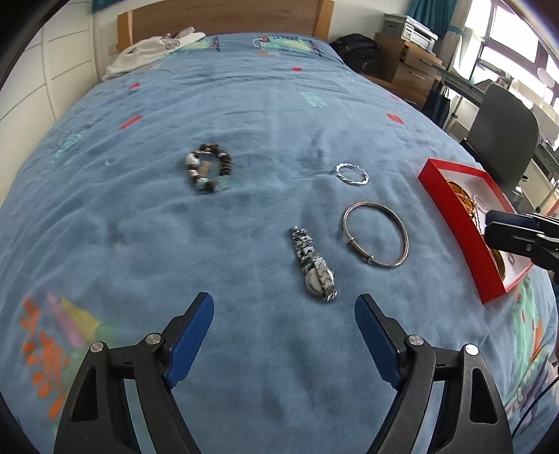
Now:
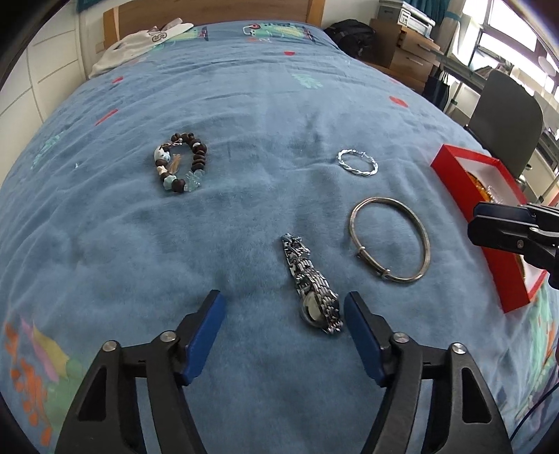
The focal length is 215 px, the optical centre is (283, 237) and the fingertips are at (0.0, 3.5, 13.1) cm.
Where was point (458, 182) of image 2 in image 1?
[440, 191]
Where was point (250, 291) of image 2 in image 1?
[266, 265]
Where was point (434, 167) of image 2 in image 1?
[420, 178]
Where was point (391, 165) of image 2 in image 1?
[380, 176]
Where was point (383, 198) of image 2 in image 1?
[371, 203]
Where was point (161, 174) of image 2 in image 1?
[193, 176]
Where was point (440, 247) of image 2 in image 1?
[418, 242]
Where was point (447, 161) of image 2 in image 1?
[431, 173]
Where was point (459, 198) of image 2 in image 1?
[441, 204]
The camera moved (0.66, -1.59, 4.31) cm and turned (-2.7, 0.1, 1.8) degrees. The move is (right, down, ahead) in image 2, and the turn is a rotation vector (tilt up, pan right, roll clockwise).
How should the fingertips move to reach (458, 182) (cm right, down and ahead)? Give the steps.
In image 1: (440, 191)
Lens distortion: too large to triangulate
Estimated depth: about 17.7 cm
Right of the camera: about 19.7 cm
Down from the camera: about -6.2 cm
From the fingertips = (right, down, depth) - fingertips = (19.7, -6.2, 17.7) - (0.0, 3.5, 13.1) = (19.7, -9.7, 4.6) cm
Between the fingers? no
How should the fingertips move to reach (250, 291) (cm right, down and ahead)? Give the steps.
In image 1: (266, 265)
Lens distortion: small
Without the rotation = (266, 265) rotated by (2.7, -0.1, -1.8) degrees = (266, 255)
Shift in y = 255 - 291 = -36 px
Pixels from centre = 255 - 237 = 18 px
Depth = (focal length * move down - pixels from centre * move ahead) / shift = (215 * (-1.59) - 18 * 4.31) / (-36) = (-341.85 - 77.58) / (-36) = -419.43 / (-36) = 11.7 cm
Right of the camera = (x - centre x) * depth / focal length = (250 - 283) * 11.7 / 215 = -1.8 cm
Down from the camera = (y - centre y) * depth / focal length = (291 - 237) * 11.7 / 215 = 2.9 cm
From the fingertips = (right, down, depth) - fingertips = (-1.8, 2.9, 11.7) - (0.0, 3.5, 13.1) = (-1.8, -0.6, -1.4) cm
Between the fingers? yes
